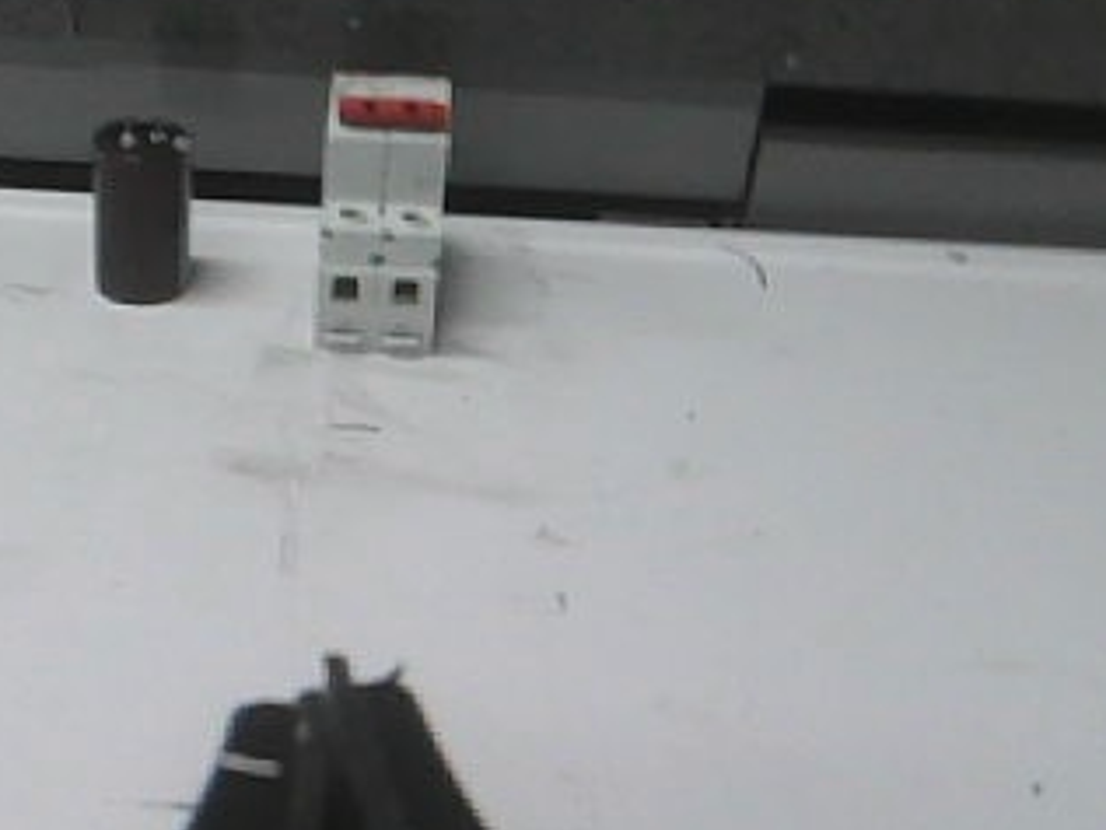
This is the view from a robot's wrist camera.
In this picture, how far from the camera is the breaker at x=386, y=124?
Roughly 486 millimeters

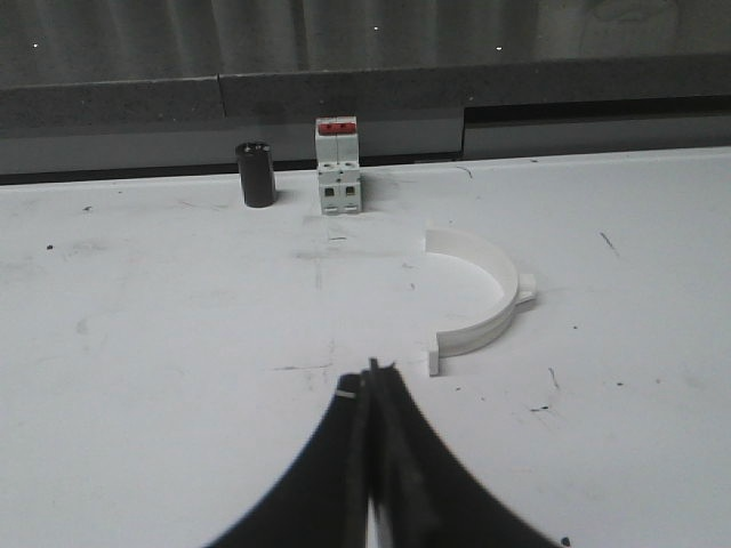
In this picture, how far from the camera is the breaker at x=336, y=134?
Roughly 465 millimeters

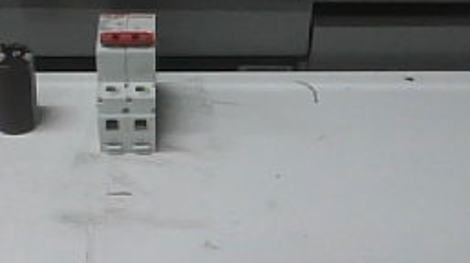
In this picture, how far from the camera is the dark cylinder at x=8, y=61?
Roughly 544 millimeters

